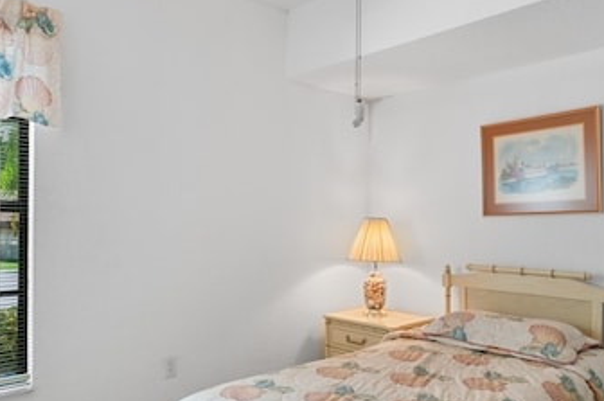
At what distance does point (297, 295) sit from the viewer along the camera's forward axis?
3638mm

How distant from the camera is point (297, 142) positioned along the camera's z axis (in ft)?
12.1

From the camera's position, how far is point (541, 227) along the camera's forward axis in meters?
3.11

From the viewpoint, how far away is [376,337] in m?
3.27

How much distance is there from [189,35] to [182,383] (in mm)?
2031

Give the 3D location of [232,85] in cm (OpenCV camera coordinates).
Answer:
(-43, -71, 330)

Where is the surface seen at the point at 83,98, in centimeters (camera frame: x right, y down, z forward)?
(-111, -52, 266)

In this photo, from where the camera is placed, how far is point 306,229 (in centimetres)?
369

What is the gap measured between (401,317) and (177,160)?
181cm

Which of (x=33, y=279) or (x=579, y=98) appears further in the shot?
(x=579, y=98)

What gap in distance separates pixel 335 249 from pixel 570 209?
1.59 meters

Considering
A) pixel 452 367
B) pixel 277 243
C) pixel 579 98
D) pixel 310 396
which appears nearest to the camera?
pixel 310 396

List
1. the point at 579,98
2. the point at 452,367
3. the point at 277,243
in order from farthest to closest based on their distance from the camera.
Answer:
the point at 277,243
the point at 579,98
the point at 452,367

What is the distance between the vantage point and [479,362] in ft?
8.24

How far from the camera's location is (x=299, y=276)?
365 cm

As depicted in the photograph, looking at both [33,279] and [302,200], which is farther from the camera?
[302,200]

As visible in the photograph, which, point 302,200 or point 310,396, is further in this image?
point 302,200

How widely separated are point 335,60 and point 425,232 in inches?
53.1

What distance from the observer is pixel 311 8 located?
11.2ft

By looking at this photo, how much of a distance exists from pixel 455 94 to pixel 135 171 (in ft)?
7.05

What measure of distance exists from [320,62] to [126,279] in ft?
5.77

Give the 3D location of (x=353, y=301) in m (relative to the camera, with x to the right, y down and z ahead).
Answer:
(0.39, 0.78, 4.02)

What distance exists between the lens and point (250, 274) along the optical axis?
3368 mm
